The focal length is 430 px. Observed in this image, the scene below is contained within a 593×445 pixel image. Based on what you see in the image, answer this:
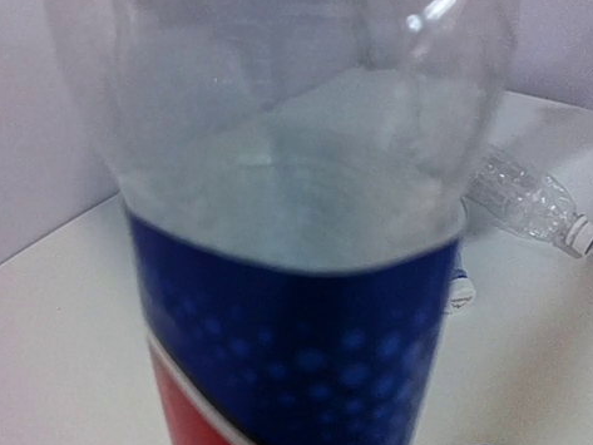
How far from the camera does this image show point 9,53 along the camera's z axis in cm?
47.0

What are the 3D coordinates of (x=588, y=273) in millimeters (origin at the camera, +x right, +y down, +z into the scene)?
(266, 50, 326)

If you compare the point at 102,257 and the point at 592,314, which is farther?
the point at 102,257

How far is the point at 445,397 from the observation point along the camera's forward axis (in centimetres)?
27.9

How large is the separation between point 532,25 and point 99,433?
0.813 meters

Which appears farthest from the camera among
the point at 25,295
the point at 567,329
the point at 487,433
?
the point at 25,295

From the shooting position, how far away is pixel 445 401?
0.276 m

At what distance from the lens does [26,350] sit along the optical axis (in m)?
0.398

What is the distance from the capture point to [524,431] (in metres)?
0.240

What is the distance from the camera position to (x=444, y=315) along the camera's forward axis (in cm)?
33.7

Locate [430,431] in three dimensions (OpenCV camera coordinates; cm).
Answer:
(9.3, 14.4, 26.1)

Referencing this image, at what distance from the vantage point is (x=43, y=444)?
29.8 cm

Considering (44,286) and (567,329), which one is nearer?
(567,329)

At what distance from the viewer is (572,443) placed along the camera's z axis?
22.1 centimetres

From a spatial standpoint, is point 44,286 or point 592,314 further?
point 44,286

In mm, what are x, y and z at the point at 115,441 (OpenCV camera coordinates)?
(-144, 181, 296)

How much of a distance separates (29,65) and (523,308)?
0.665 m

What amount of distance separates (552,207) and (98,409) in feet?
1.521

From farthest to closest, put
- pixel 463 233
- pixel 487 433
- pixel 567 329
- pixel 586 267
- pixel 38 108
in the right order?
pixel 38 108
pixel 463 233
pixel 586 267
pixel 567 329
pixel 487 433

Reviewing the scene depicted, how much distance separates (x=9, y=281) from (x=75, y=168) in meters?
0.203

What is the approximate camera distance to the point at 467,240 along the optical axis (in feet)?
1.320

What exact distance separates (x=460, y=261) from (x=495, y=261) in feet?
0.112

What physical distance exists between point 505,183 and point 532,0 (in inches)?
15.34
